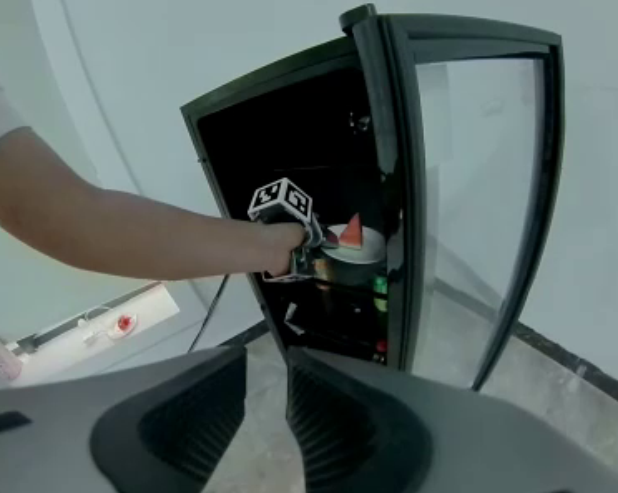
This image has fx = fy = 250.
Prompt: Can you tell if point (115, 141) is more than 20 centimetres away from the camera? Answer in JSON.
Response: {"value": true}

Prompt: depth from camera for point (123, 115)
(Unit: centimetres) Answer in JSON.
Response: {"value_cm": 55.9}

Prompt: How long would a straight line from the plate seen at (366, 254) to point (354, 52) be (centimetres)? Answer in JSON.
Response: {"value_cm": 39.3}

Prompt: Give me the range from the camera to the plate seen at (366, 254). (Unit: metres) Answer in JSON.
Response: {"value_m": 0.528}

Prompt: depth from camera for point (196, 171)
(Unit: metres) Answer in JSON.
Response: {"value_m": 0.748}

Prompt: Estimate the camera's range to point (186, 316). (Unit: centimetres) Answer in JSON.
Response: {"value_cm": 92.9}

